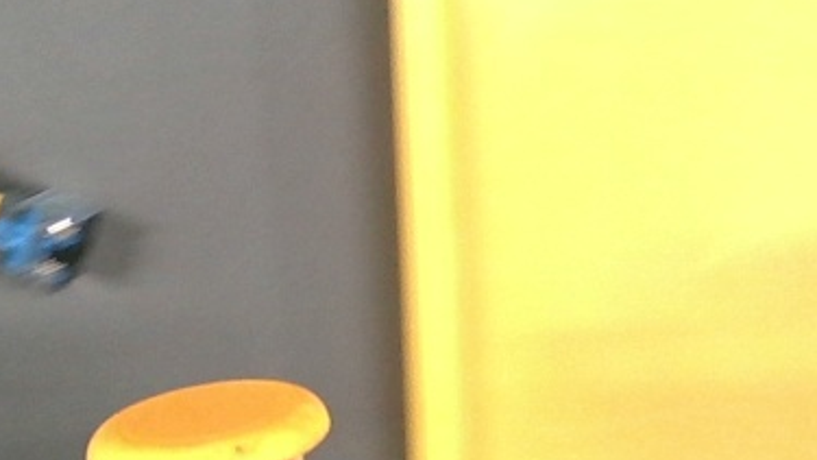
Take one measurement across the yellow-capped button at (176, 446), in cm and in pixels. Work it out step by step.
True size ≈ 3.8 cm
Edges: (89, 457), (327, 428)
Size in the image = √((327 - 89)² + (457 - 428)²) = 240 px
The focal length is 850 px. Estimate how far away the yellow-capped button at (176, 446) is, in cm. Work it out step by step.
Depth = focal length · true size / size in the image = 850 · 3.8 / 240 = 13.5 cm
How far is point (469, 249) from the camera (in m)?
0.358
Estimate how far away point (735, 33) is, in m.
0.340
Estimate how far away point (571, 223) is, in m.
0.356
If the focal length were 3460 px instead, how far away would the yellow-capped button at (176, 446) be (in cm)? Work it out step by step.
Depth = focal length · true size / size in the image = 3460 · 3.8 / 240 = 54.8 cm
